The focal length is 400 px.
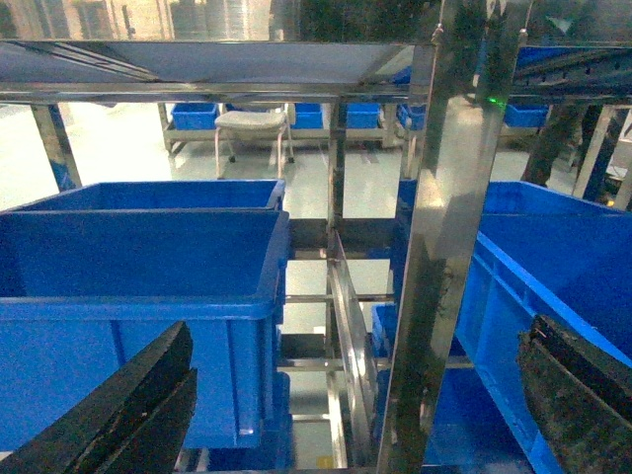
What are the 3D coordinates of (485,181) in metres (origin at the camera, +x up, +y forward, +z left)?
(0.034, 0.204, -0.084)

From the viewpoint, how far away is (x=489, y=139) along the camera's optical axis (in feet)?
0.629

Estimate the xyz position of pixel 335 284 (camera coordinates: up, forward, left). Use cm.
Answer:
(-8.2, 87.2, -2.9)

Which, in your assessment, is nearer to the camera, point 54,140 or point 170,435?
point 170,435

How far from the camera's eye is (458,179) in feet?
0.665

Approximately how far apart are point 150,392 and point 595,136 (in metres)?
1.155

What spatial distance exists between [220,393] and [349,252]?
2.355ft

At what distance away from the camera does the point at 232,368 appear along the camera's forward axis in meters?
0.369

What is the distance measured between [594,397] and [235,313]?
28.2cm

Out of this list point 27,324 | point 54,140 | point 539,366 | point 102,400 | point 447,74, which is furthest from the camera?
point 54,140

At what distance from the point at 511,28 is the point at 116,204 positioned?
100.1 cm

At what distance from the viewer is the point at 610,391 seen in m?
0.076

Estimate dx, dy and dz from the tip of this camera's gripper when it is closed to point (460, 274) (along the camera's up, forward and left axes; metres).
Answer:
(0.007, 0.134, -0.073)

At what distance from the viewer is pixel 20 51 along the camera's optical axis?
22.7 centimetres

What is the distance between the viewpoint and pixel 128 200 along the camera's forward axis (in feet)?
3.218

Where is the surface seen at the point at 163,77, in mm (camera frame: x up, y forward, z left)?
(170, 397, 158)

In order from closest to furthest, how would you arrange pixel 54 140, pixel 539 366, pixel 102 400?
pixel 102 400
pixel 539 366
pixel 54 140

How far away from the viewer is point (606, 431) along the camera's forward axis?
0.077 metres

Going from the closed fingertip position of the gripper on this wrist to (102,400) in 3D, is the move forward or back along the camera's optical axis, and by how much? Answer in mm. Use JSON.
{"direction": "back", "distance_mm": 29}

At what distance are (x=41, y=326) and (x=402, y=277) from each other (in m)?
0.313

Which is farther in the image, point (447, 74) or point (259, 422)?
point (259, 422)

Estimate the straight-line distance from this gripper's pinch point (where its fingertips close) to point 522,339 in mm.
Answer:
43

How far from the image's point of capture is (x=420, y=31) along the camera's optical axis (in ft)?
0.549

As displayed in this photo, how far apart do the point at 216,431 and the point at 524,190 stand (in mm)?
937

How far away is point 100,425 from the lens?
66 millimetres

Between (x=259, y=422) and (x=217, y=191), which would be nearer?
(x=259, y=422)

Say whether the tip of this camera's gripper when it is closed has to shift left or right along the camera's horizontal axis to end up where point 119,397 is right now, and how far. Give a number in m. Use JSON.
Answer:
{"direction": "left", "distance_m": 0.045}
